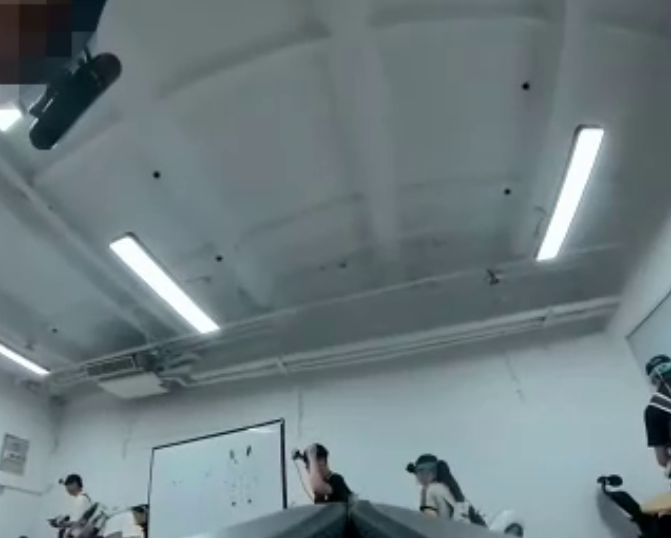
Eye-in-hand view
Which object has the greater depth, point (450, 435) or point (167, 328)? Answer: Point (167, 328).
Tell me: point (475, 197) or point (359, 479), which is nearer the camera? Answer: Point (359, 479).
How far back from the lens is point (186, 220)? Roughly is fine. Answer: About 3.1 m.
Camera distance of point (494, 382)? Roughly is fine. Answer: About 3.1 m.
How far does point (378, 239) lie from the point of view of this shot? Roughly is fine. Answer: About 3.6 m.
